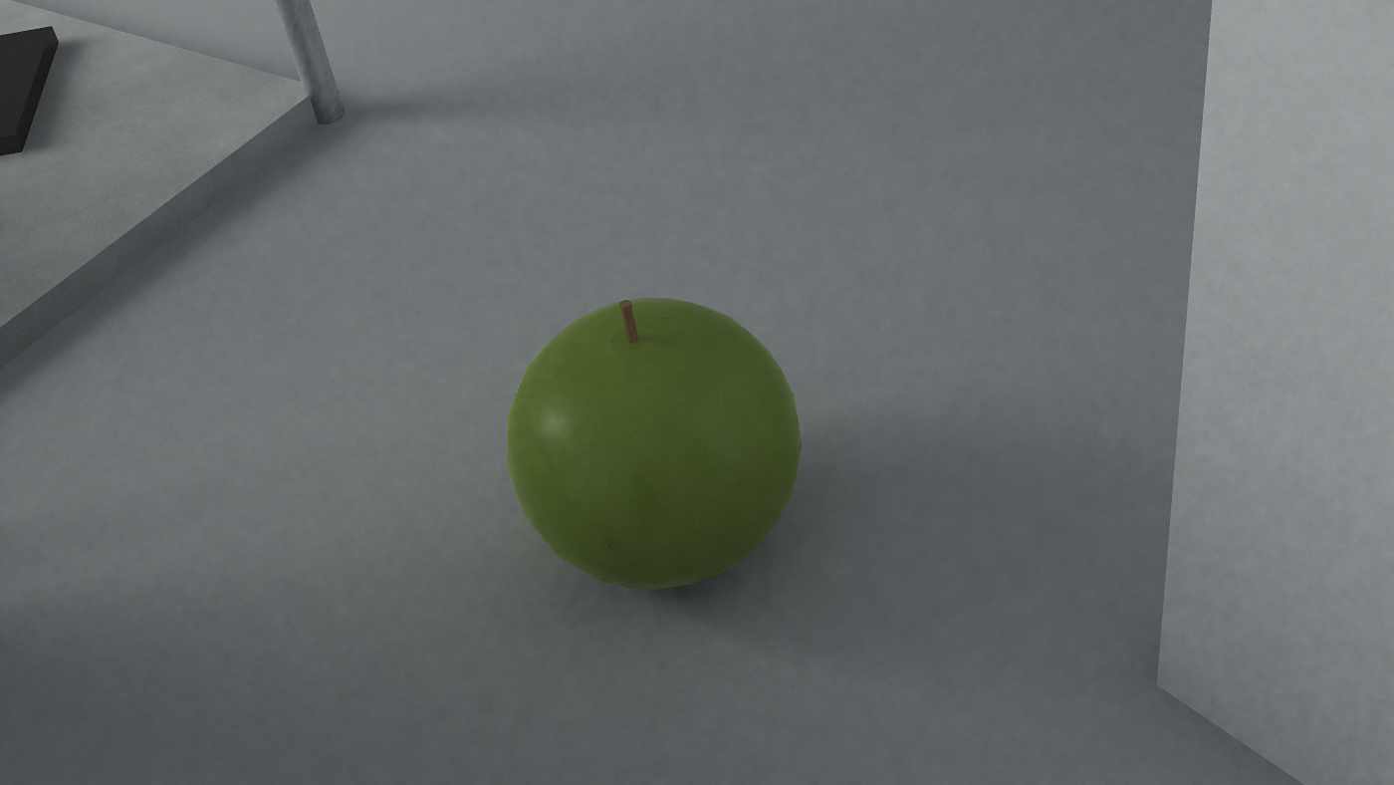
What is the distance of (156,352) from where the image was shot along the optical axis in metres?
0.49

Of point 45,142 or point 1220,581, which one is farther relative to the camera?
point 45,142

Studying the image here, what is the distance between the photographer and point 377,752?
14.64 inches

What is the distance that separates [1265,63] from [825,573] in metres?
0.18

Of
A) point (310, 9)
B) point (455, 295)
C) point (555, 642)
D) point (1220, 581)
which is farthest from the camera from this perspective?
point (310, 9)

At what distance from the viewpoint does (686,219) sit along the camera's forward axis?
1.654 ft

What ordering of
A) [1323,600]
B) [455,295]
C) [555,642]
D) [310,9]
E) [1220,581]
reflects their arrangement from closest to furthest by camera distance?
[1323,600], [1220,581], [555,642], [455,295], [310,9]

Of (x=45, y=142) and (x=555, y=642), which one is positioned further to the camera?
(x=45, y=142)

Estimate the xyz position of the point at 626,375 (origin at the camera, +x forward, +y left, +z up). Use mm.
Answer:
(361, 15, 4)

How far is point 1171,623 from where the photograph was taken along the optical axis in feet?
1.12

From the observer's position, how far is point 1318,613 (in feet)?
1.00

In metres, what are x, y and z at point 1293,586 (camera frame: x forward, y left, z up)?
(0.307, -0.108, -0.035)

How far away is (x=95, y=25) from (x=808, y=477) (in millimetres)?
357

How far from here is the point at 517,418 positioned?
14.73 inches

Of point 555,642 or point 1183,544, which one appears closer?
point 1183,544

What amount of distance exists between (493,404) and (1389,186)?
26.2 centimetres

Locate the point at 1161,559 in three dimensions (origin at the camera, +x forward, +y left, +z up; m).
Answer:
(0.384, -0.105, -0.038)

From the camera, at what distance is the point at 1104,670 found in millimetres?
363

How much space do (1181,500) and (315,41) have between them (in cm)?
34.5

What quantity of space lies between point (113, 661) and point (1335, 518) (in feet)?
0.90

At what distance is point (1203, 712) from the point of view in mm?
350

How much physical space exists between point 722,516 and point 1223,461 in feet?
0.35

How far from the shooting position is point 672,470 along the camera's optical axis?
35.6cm
